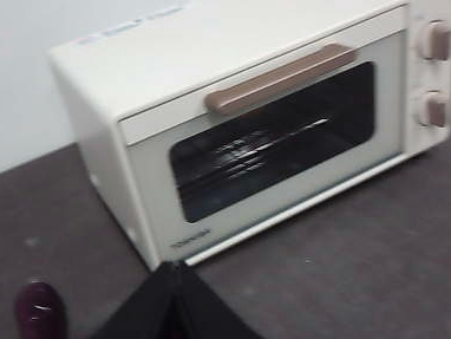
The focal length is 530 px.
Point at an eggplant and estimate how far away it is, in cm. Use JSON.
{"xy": [40, 321], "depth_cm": 49.1}
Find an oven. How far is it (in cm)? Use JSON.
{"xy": [259, 99], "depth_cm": 42.7}
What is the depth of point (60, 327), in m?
0.501
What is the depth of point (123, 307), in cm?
10.4
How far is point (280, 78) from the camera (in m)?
0.434
